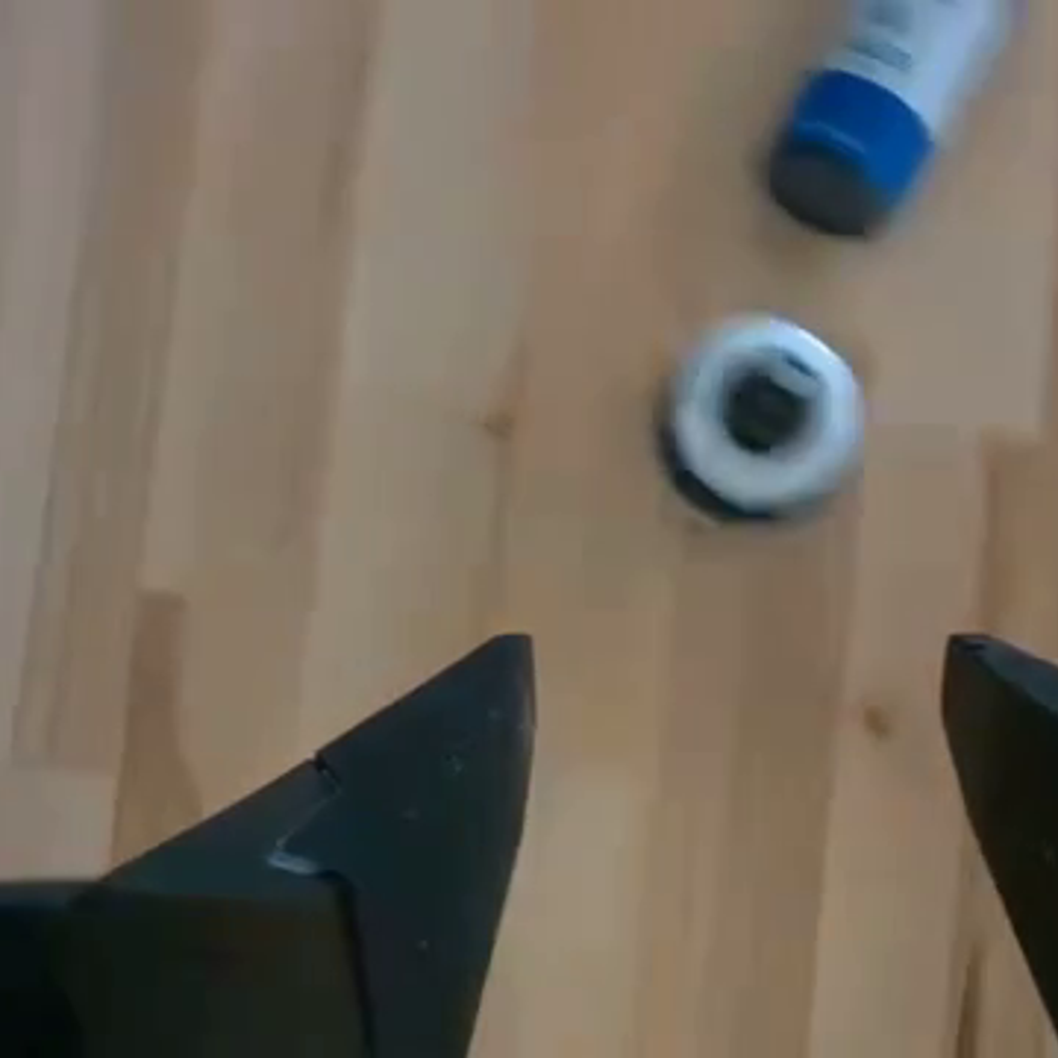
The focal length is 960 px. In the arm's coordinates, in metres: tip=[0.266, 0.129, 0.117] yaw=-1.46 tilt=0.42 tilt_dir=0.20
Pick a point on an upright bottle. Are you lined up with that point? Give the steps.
Upright bottle: at (762, 412)
Going straight down, the gripper lands at: (737, 630)
Offset right in the image ~ 0.006 m
Offset up in the image ~ 0.052 m
Image right, in the arm's axes = (cos(yaw), sin(yaw)) = (cos(-1.46), sin(-1.46)) = (0.111, -0.994)
Image up, in the arm's axes = (-sin(yaw), cos(yaw)) = (0.994, 0.111)
Move = offset right * image right + offset up * image up = 0.006 * (0.111, -0.994) + 0.052 * (0.994, 0.111) = (0.052, 0.000) m
Goal = tip + move = (0.266, 0.129) + (0.052, 0.000) = (0.318, 0.129) m
Distance to move = sqrt(0.052**2 + 0.000**2) = 0.052 m
Lined up (within 0.02 m)? 0.052 >= 0.02, so no
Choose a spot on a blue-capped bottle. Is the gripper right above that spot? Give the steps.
Blue-capped bottle: at (880, 107)
Going straight down, the gripper lands at: (737, 630)
Offset right in the image ~ 0.032 m
Offset up in the image ~ 0.119 m
Image right, in the arm's axes = (cos(yaw), sin(yaw)) = (cos(-1.46), sin(-1.46)) = (0.111, -0.994)
Image up, in the arm's axes = (-sin(yaw), cos(yaw)) = (0.994, 0.111)
Move = offset right * image right + offset up * image up = 0.032 * (0.111, -0.994) + 0.119 * (0.994, 0.111) = (0.122, -0.019) m
Goal = tip + move = (0.266, 0.129) + (0.122, -0.019) = (0.388, 0.110) m
Distance to move = sqrt(0.122**2 + (-0.019)**2) = 0.123 m
Lined up (within 0.02 m)? 0.123 >= 0.02, so no
